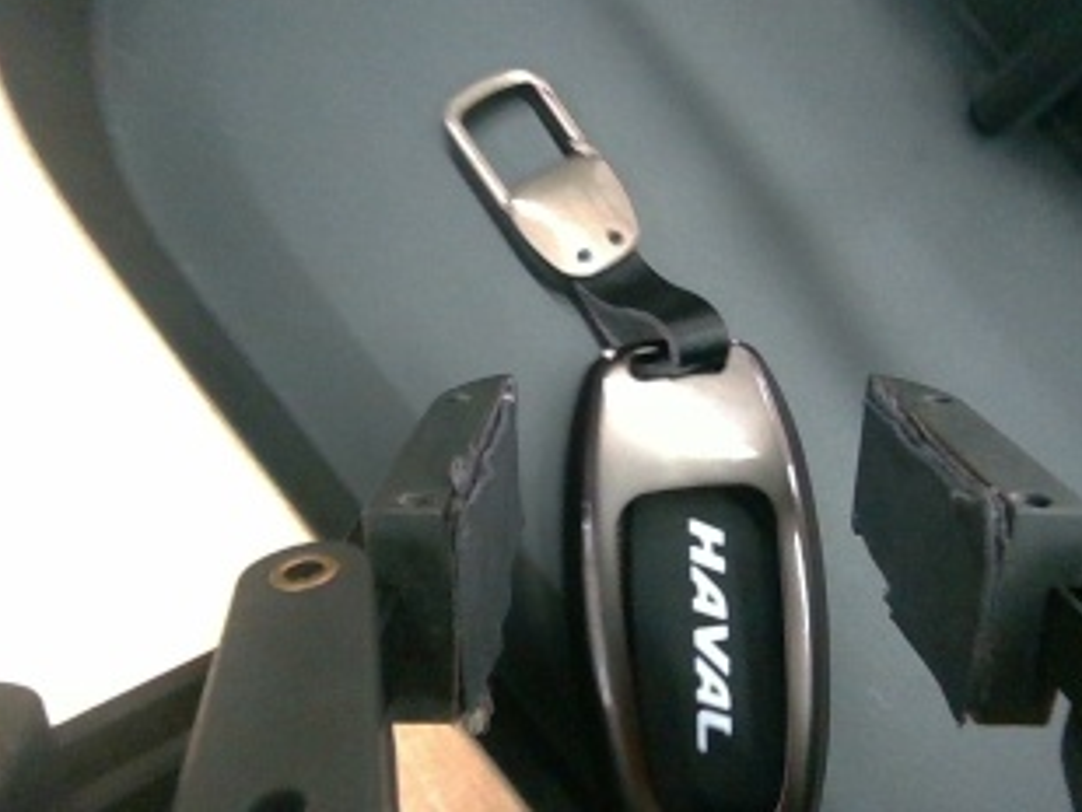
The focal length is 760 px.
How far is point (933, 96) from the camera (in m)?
0.15
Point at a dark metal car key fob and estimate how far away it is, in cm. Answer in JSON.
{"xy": [702, 551], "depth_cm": 9.9}
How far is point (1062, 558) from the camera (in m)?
0.07
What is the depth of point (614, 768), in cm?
9.5
